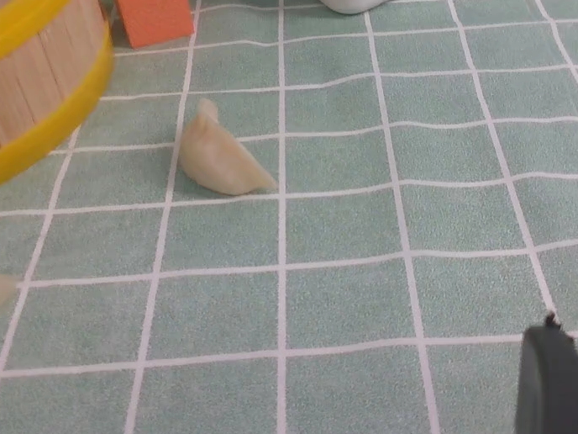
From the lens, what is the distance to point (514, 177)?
312 millimetres

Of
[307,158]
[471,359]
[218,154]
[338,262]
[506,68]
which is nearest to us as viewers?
[471,359]

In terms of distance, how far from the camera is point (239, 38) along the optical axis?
40.7cm

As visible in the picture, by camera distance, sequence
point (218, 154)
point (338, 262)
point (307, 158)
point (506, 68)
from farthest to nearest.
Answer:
1. point (506, 68)
2. point (307, 158)
3. point (218, 154)
4. point (338, 262)

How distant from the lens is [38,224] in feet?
1.042

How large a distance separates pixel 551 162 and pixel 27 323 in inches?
8.51

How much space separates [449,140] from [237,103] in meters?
0.104

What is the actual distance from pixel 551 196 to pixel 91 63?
22.1 centimetres

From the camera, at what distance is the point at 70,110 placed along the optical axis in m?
0.357

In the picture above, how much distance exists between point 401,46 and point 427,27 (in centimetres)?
2.3

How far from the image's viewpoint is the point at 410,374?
25.1 centimetres

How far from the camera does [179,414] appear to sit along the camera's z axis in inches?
9.78

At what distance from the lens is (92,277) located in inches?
11.59

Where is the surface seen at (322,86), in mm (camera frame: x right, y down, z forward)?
(16, -64, 370)

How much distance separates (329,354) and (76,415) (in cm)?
8.4

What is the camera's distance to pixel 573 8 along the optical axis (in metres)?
0.402

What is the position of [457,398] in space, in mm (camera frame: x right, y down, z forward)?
(54, 58, 243)

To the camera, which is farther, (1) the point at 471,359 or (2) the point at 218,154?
(2) the point at 218,154

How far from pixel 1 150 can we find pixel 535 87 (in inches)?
9.53

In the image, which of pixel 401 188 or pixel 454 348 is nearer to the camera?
pixel 454 348

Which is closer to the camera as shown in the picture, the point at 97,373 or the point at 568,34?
the point at 97,373

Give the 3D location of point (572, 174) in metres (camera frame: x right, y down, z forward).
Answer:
(0.118, -0.018, 0.310)

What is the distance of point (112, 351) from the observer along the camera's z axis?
26.9 cm
